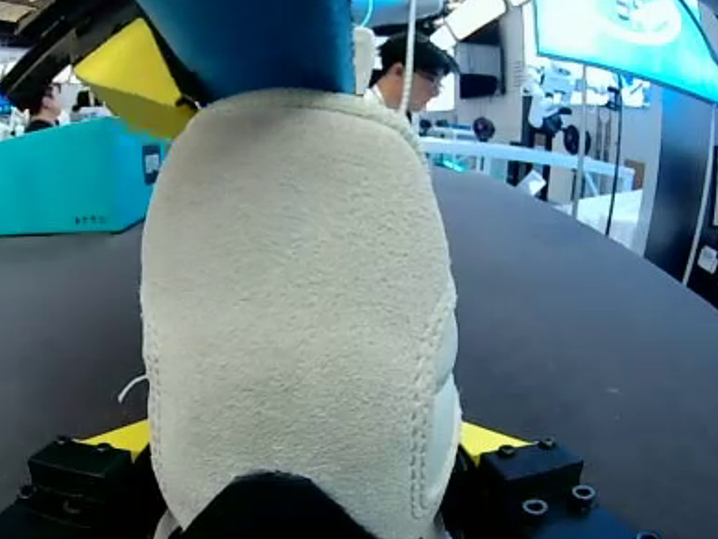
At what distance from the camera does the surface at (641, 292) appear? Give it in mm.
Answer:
306 mm
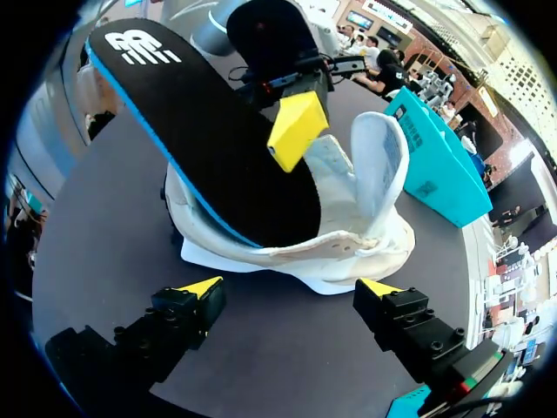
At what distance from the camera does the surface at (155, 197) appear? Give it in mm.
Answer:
182 mm
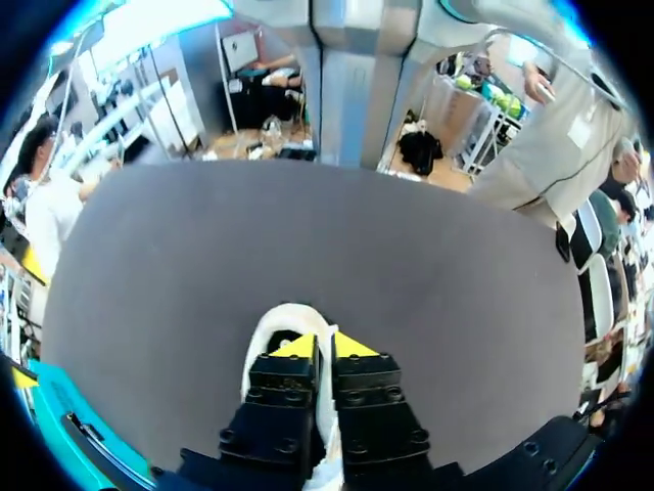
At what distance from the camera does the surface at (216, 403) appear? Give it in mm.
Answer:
205 mm
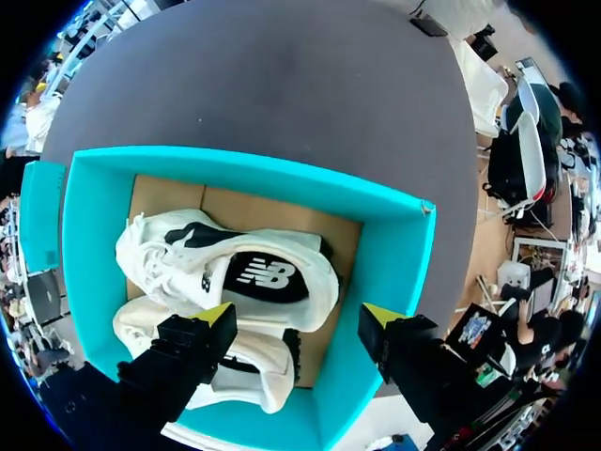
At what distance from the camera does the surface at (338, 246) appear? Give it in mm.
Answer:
245 mm
